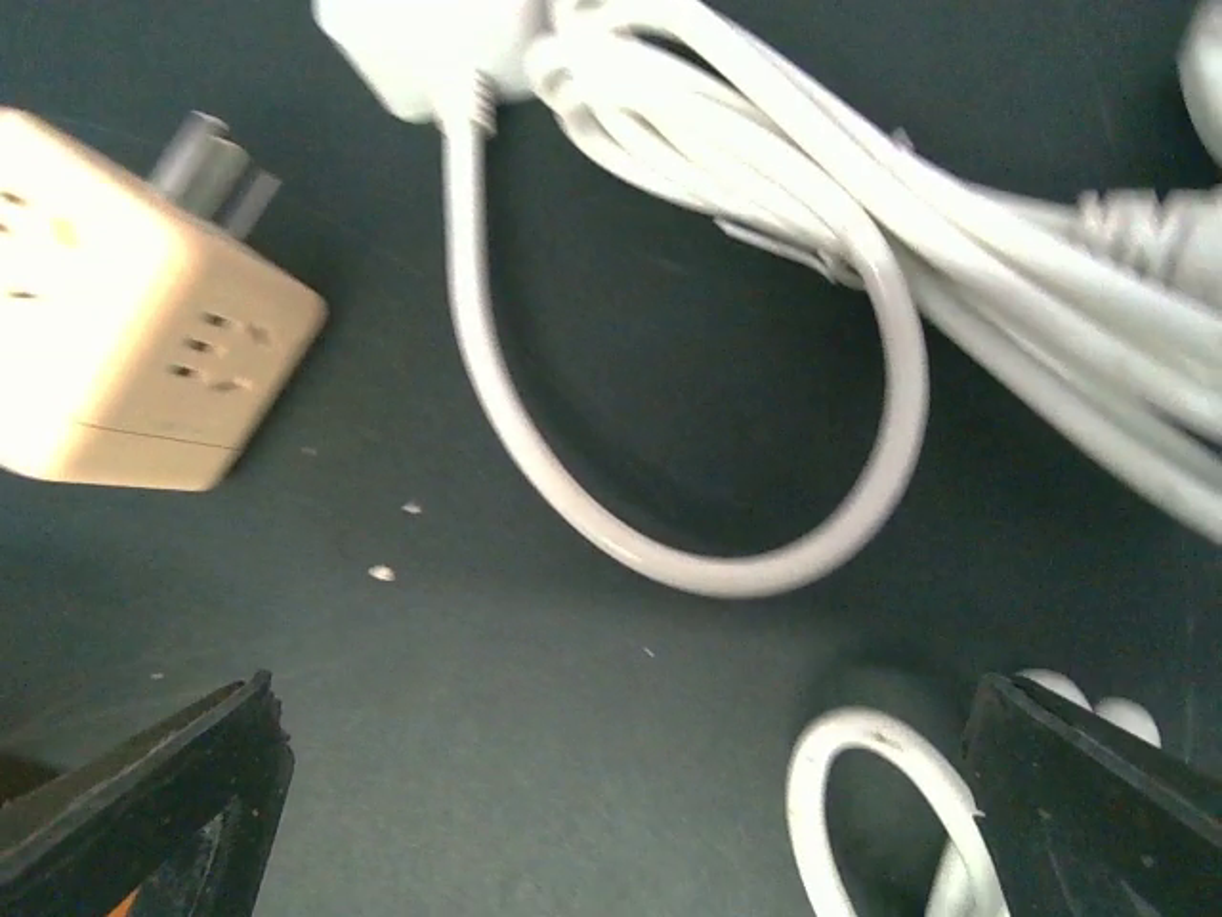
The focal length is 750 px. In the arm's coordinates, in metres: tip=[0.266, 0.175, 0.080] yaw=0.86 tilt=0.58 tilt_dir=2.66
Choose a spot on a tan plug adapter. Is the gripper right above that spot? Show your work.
Tan plug adapter: at (155, 339)
Where the gripper would land: (671, 643)
Gap right in the picture ≈ -0.095 m
Gap up in the picture ≈ 0.061 m
Picture right, in the arm's axes = (cos(yaw), sin(yaw)) = (cos(0.86), sin(0.86)) = (0.652, 0.758)
Picture up, in the arm's axes = (-sin(yaw), cos(yaw)) = (-0.758, 0.652)
Move = gap right × picture right + gap up × picture up = -0.095 × (0.652, 0.758) + 0.061 × (-0.758, 0.652) = (-0.108, -0.032) m
New position = tip + move = (0.266, 0.175) + (-0.108, -0.032) = (0.158, 0.143) m
Length of the move = √((-0.108)² + (-0.032)²) = 0.113 m
Lined up (within 0.02 m)? 0.113 ≥ 0.02, so no
